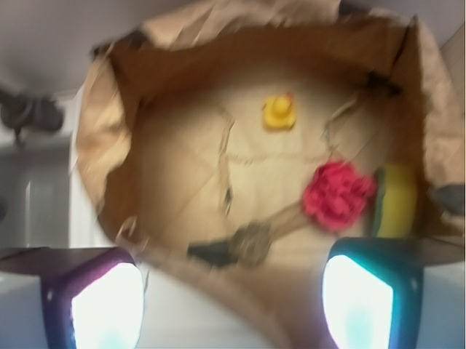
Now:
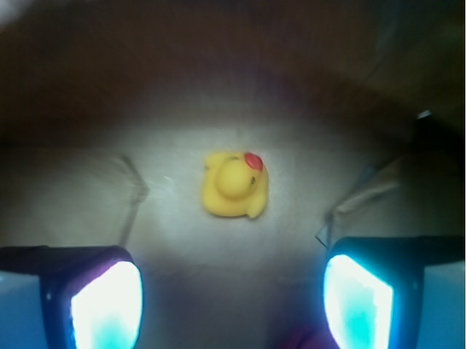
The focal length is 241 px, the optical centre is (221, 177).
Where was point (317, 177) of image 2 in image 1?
[320, 106]
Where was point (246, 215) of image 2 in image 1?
[286, 127]
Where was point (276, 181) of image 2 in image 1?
[299, 110]
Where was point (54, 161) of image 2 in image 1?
[181, 110]
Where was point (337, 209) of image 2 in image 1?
[331, 120]
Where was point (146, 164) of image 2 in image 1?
[232, 107]
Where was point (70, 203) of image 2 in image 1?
[194, 130]
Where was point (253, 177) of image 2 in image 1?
[291, 103]
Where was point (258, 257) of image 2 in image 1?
[294, 146]
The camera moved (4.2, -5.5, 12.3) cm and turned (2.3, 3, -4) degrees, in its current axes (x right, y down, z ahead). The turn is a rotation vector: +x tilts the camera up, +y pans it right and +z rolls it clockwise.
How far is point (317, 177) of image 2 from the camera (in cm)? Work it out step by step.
Same point in image 1: (320, 106)
Lens distortion: small
Without the rotation = (320, 106) rotated by (-2.3, -3, 4) degrees = (309, 124)
Disparity in y = 124 − 177 = -53 px
Pixels from centre = 124 − 177 = -53 px
Depth = (focal length × move down − pixels from centre × move ahead) ÷ disparity = (241 × (-5.5) − (-53) × 12.3) ÷ (-53) = (-1325.5 − (-651.9)) ÷ (-53) = -673.6 ÷ (-53) = 12.7 cm
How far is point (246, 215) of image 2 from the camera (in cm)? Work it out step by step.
Same point in image 1: (286, 127)
Lens distortion: small
Without the rotation = (286, 127) rotated by (-2.3, -3, 4) degrees = (275, 142)
Disparity in y = 142 − 215 = -73 px
Pixels from centre = 142 − 177 = -35 px
Depth = (focal length × move down − pixels from centre × move ahead) ÷ disparity = (241 × (-5.5) − (-35) × 12.3) ÷ (-73) = (-1325.5 − (-430.5)) ÷ (-73) = -895 ÷ (-73) = 12.3 cm
